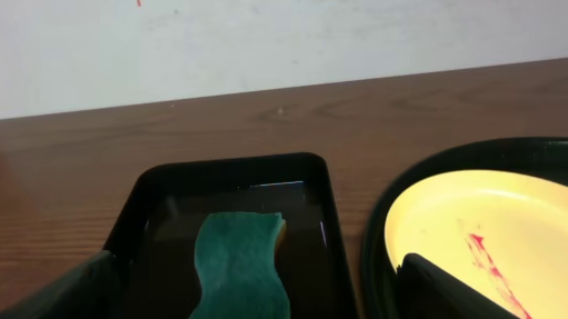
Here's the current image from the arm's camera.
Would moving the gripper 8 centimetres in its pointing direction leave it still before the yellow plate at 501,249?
yes
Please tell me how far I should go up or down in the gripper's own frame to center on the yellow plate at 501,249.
12.3 centimetres down
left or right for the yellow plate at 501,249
right
